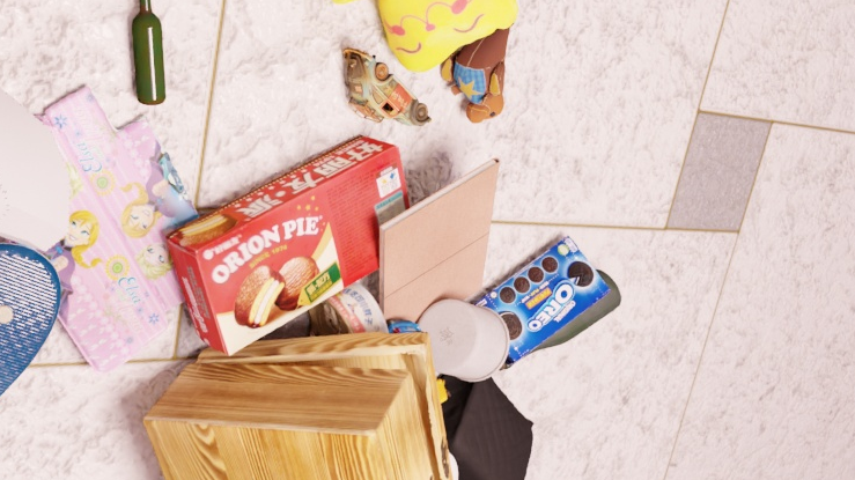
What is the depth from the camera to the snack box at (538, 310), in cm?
120.8
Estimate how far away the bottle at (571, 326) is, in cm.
124.8
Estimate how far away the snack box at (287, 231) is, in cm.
99.8
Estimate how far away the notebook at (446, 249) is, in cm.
108.6
